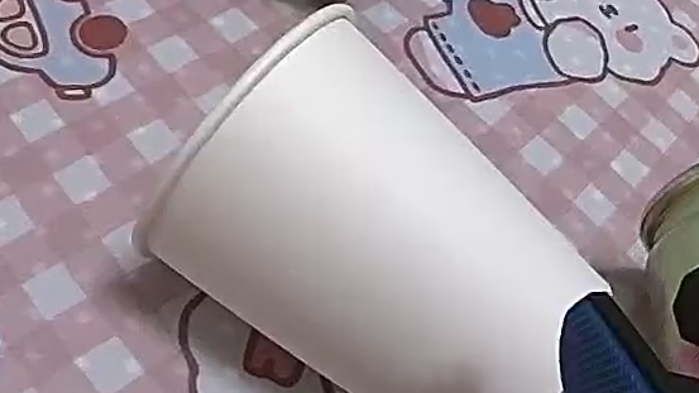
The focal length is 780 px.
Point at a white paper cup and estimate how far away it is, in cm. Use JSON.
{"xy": [326, 206], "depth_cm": 14.1}
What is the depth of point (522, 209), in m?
0.153
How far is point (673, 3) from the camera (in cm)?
30.6
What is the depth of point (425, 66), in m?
0.253
